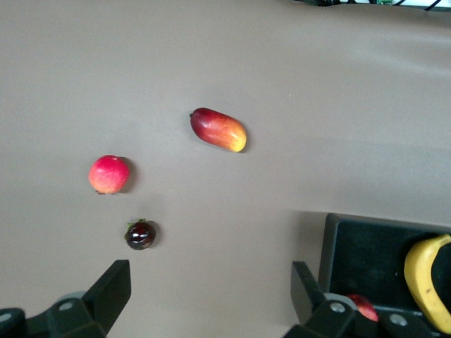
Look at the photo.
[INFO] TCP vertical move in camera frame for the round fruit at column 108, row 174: up
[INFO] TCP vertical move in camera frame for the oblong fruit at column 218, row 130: up
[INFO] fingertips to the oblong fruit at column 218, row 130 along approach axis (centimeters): 36.9
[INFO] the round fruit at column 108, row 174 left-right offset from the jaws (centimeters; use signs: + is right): -22.8
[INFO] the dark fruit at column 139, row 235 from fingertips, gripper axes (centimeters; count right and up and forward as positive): [-17.1, -10.3, 38.7]
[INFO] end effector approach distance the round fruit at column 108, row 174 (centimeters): 38.2
